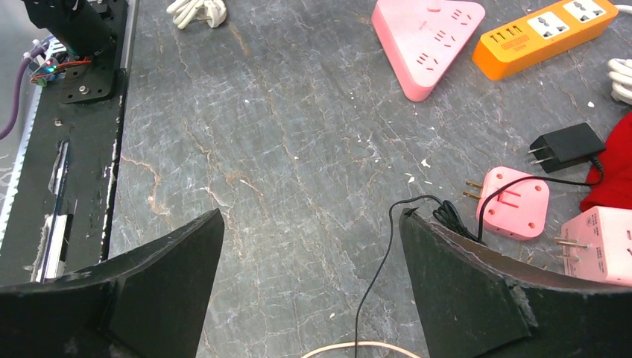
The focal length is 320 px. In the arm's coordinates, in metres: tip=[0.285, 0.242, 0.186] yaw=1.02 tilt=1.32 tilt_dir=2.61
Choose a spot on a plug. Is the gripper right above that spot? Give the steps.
Plug: pixel (567, 147)
Going straight down, the gripper lands at: (323, 275)
Gap right in the picture ≈ 0.241 m
Gap up in the picture ≈ 0.114 m
Picture right, in the arm's axes = (cos(yaw), sin(yaw)) = (cos(1.02), sin(1.02)) = (0.523, 0.852)
Picture up, in the arm's axes = (-sin(yaw), cos(yaw)) = (-0.852, 0.523)
Move = gap right × picture right + gap up × picture up = 0.241 × (0.523, 0.852) + 0.114 × (-0.852, 0.523) = (0.029, 0.265) m
Goal = tip + move = (0.285, 0.242) + (0.029, 0.265) = (0.314, 0.507) m
Distance to move = √(0.029² + 0.265²) = 0.267 m
Lined up (within 0.02 m)? 0.267 ≥ 0.02, so no
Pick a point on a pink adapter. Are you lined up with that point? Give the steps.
Pink adapter: pixel (424, 27)
Going straight down, the gripper lands at: (323, 275)
Gap right in the picture ≈ 0.123 m
Gap up in the picture ≈ 0.274 m
Picture right, in the arm's axes = (cos(yaw), sin(yaw)) = (cos(1.02), sin(1.02)) = (0.523, 0.852)
Picture up, in the arm's axes = (-sin(yaw), cos(yaw)) = (-0.852, 0.523)
Move = gap right × picture right + gap up × picture up = 0.123 × (0.523, 0.852) + 0.274 × (-0.852, 0.523) = (-0.169, 0.248) m
Goal = tip + move = (0.285, 0.242) + (-0.169, 0.248) = (0.116, 0.490) m
Distance to move = √((-0.169)² + 0.248²) = 0.300 m
Lined up (within 0.02 m)? 0.300 ≥ 0.02, so no
